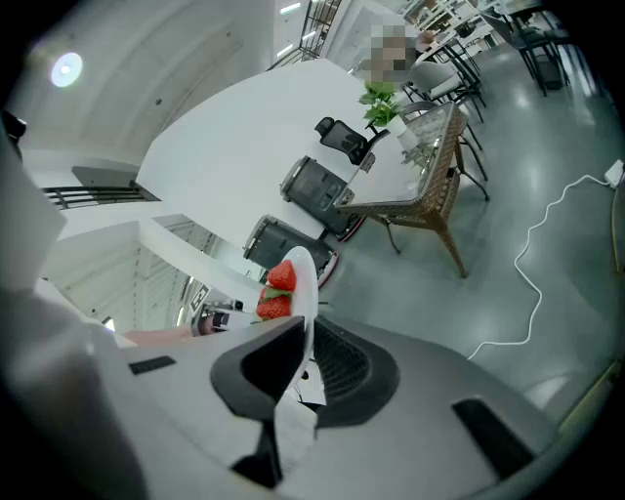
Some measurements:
As for the spot at pixel [318, 120] and the spot at pixel [366, 274], the farther away is the spot at pixel [318, 120].
The segment joining the spot at pixel [318, 120] and the spot at pixel [354, 317] has a length of 2.65 m.
Measured from the camera, the spot at pixel [189, 189] is 1.87 m away.
Out of the spot at pixel [375, 265] and the spot at pixel [227, 228], the one further from the camera is the spot at pixel [227, 228].
